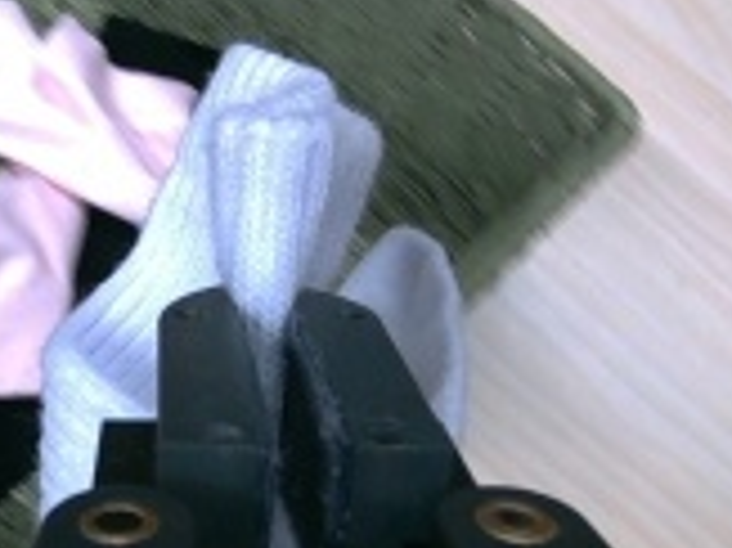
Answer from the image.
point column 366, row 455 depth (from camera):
79 mm
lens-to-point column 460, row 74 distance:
318 mm
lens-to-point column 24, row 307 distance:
336 mm
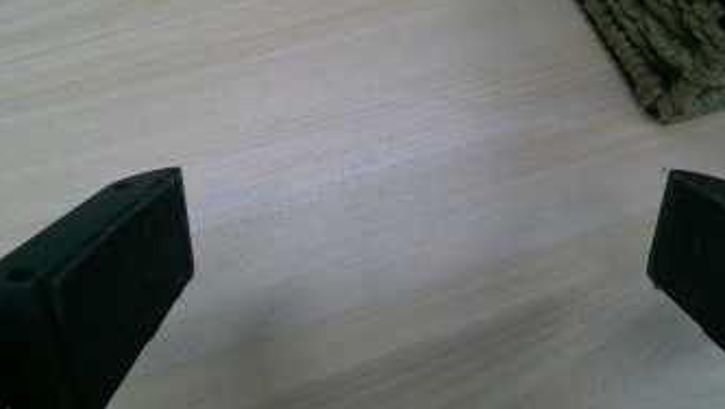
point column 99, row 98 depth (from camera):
140 mm
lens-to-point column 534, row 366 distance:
109 mm
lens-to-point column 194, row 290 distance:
118 mm
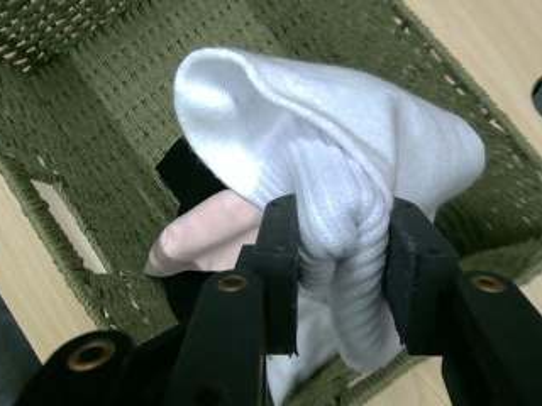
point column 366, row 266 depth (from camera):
91 mm
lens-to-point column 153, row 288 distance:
303 mm
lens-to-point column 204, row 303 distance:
64 mm
